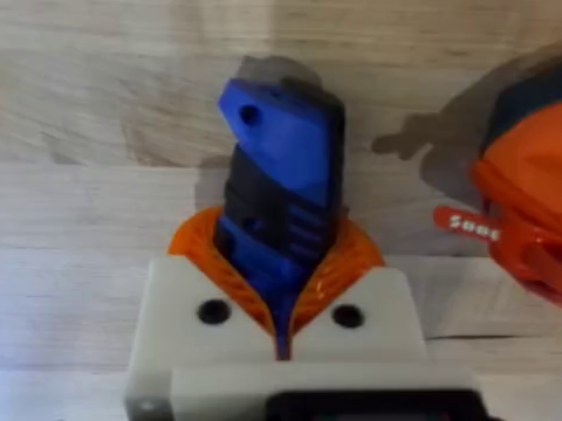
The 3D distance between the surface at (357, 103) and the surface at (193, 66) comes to 6cm.
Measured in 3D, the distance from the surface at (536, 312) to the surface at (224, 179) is 19cm.
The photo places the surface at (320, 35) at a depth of 15cm.
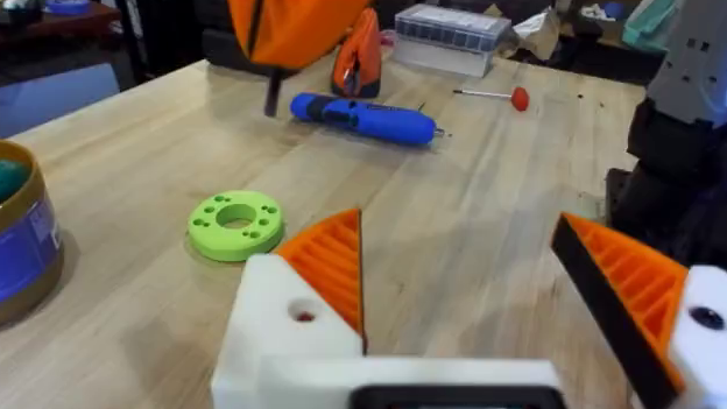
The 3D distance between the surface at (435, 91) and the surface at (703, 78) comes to 43cm.
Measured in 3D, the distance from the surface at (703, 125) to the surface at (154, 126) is 61cm.
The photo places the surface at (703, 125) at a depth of 36cm.
